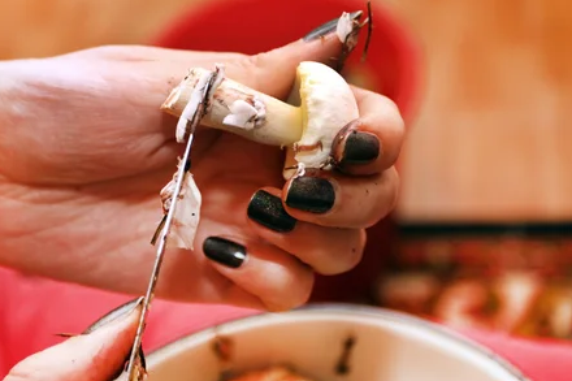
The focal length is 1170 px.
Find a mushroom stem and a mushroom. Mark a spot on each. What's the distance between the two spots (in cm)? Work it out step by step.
Mushroom stem: pixel (239, 111), depth ≈ 44.5 cm
Mushroom: pixel (276, 116), depth ≈ 44.9 cm
Difference across the image ≈ 1.4 cm
Depth difference = 44.9 − 44.5 = 0.4 cm
Straight-line distance = √(difference across the image² + depth difference²) = √(1.4² + 0.4²) = 1.5 cm
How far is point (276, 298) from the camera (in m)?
0.518
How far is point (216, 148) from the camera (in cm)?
49.7
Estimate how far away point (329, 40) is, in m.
0.469
